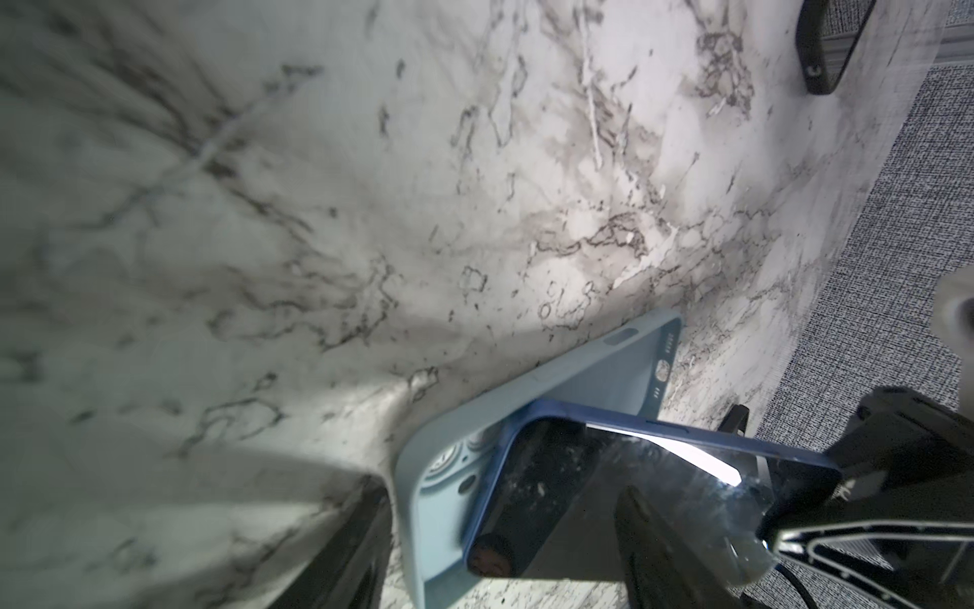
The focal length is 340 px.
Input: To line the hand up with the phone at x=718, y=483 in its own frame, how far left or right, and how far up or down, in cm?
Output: right by 8.7 centimeters, down by 2.9 centimeters
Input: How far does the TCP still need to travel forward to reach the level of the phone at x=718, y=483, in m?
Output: 0.030 meters
